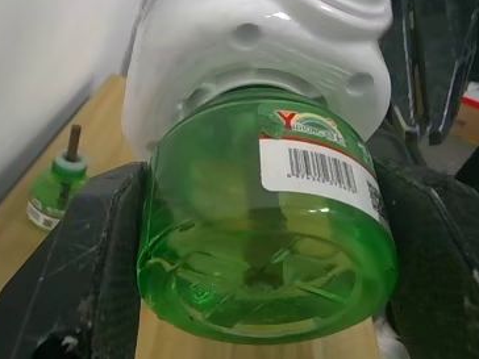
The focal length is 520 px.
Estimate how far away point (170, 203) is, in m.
0.081
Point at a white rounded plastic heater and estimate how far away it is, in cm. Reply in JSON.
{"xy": [255, 44], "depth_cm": 9.4}
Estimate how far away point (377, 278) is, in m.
0.080
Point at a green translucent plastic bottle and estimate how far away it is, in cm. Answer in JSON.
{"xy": [262, 234], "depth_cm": 7.5}
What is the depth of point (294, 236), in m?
0.074
